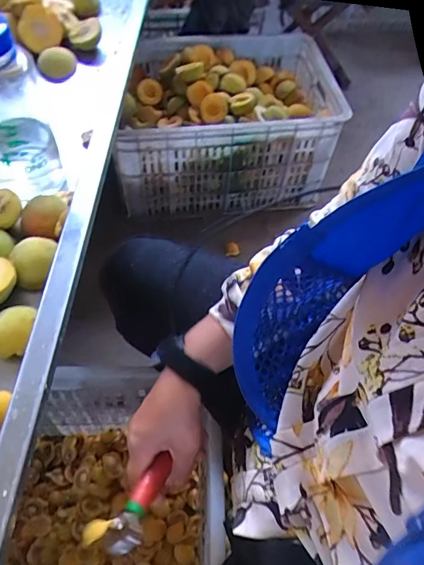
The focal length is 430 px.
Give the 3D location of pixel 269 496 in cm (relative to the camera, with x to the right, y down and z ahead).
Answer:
(4.6, 17.3, 35.0)

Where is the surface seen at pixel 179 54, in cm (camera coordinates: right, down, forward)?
(-7.8, -55.1, 105.1)

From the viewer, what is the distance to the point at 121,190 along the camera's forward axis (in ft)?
3.33

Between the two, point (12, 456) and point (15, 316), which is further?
point (15, 316)

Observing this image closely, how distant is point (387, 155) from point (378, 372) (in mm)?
167

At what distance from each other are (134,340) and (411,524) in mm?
462

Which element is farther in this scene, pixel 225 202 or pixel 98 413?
pixel 225 202

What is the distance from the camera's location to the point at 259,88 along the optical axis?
104.8cm

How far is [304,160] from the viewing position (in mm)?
1017

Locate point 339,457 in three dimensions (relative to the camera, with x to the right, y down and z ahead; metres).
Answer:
(0.080, 0.109, 0.272)

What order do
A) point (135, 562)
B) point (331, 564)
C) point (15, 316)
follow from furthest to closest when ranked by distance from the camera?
point (135, 562) → point (15, 316) → point (331, 564)

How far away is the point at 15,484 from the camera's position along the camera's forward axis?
345 millimetres

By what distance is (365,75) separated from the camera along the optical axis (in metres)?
1.44

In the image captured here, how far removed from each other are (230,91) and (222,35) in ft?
0.64

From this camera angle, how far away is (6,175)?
57.2 cm

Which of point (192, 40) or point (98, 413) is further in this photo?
point (192, 40)

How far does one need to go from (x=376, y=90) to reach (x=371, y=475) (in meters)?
1.45

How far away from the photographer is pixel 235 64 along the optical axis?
1.05 meters

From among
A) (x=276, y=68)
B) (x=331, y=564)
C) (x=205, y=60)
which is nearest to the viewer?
(x=331, y=564)

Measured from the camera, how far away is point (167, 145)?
2.982ft

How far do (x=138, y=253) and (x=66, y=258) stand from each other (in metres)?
0.13

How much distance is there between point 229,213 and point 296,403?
86.6cm

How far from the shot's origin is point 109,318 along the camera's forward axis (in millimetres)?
940
